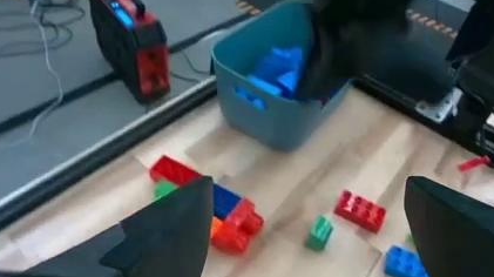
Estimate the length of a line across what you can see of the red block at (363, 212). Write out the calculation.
Physical size ≈ 6.2 cm
Opposite edges: (339, 201), (382, 222)
Size in pixels = √((382 - 339)² + (222 - 201)²) = 48 px
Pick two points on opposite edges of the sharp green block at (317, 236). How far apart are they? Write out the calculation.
Physical size ≈ 4.2 cm
Opposite edges: (312, 249), (326, 218)
Size in pixels = √((326 - 312)² + (249 - 218)²) = 34 px
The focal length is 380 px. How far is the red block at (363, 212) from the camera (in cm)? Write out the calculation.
Distance from the camera = focal length × physical size / size in pixels = 380 × 6.2 / 48 = 49.1 cm
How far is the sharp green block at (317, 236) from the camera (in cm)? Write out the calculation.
Distance from the camera = focal length × physical size / size in pixels = 380 × 4.2 / 34 = 46.9 cm
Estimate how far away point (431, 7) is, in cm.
293.1
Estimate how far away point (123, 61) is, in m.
1.748
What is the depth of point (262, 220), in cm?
47.3
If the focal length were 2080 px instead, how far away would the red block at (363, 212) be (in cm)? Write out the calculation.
Distance from the camera = focal length × physical size / size in pixels = 2080 × 6.2 / 48 = 268.7 cm
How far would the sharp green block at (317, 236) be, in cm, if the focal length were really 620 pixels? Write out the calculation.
Distance from the camera = focal length × physical size / size in pixels = 620 × 4.2 / 34 = 76.6 cm
